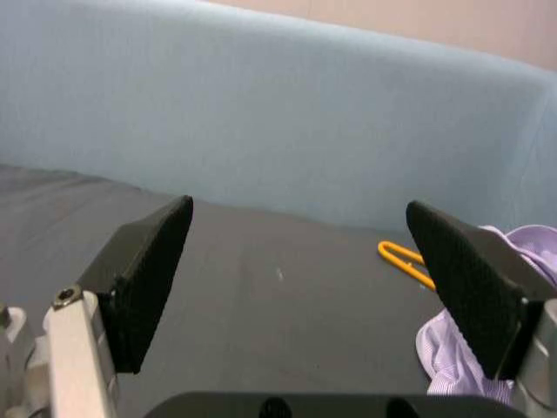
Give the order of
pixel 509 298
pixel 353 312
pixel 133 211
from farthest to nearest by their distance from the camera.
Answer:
pixel 133 211, pixel 353 312, pixel 509 298

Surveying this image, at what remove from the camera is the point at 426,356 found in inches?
14.41

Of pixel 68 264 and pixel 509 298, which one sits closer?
pixel 509 298

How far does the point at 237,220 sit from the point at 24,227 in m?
0.38

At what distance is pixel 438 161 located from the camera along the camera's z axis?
0.72 m

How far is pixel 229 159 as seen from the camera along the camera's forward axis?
0.75 metres

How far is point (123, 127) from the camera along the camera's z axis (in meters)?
0.74

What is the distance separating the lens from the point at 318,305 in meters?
0.43

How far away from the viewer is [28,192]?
0.61 meters

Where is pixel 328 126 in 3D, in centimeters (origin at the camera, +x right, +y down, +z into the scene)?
(13.3, -15.9, 71.4)

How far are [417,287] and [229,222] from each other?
14.93 inches

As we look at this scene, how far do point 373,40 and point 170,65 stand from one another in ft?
1.63

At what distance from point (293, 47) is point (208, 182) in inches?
13.30

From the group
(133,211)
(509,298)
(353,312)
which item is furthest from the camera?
(133,211)

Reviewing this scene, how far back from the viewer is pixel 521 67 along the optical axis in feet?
2.20

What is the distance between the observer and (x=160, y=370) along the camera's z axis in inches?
12.55

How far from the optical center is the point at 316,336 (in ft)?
1.25

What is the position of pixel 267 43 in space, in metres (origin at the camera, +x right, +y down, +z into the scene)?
(-0.020, -0.300, 0.674)

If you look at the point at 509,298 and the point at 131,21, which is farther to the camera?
the point at 131,21

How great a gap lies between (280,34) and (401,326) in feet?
1.76

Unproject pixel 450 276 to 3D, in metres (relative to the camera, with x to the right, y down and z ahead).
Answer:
(0.063, 0.018, 0.101)

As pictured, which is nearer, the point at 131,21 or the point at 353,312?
the point at 353,312

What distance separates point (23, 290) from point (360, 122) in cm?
69.1
